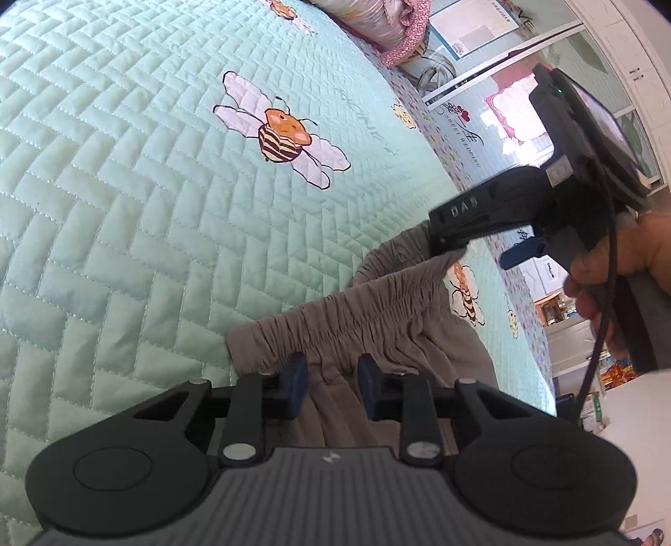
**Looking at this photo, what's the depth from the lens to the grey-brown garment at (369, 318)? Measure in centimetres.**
17.9cm

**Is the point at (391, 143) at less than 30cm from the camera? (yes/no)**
no

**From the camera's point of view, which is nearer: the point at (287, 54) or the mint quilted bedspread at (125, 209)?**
the mint quilted bedspread at (125, 209)

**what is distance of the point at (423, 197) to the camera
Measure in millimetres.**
463mm

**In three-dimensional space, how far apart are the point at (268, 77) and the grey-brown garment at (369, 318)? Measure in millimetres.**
263mm

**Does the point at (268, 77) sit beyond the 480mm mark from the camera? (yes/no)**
no

